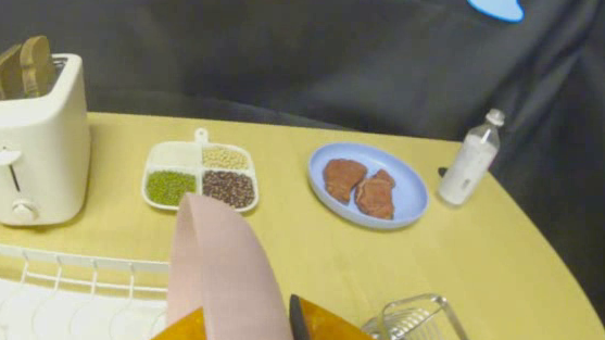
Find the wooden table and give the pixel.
<494, 261>
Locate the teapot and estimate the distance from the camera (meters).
There isn't a teapot in this view.
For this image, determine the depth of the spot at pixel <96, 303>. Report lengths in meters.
Measured from the camera, the spot at pixel <96, 303> is 0.292 metres away.
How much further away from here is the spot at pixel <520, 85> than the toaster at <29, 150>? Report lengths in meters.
The difference in camera distance, the spot at pixel <520, 85> minus the toaster at <29, 150>, is 0.581 metres.
